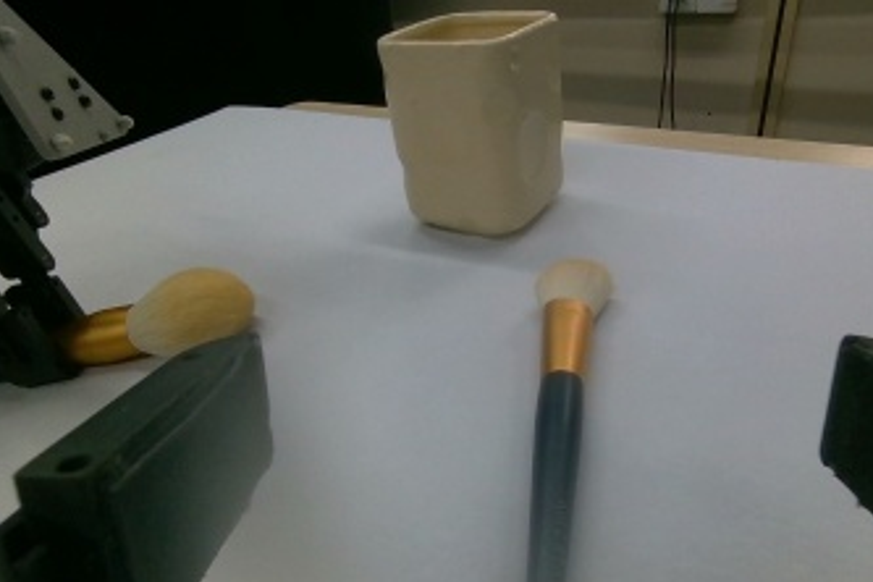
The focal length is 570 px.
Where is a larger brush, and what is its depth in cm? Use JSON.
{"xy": [575, 281], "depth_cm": 25.7}
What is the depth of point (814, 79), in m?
1.287
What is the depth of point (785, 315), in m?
0.251
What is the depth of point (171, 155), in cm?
53.3
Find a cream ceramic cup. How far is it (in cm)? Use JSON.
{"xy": [470, 66], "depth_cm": 27.5}
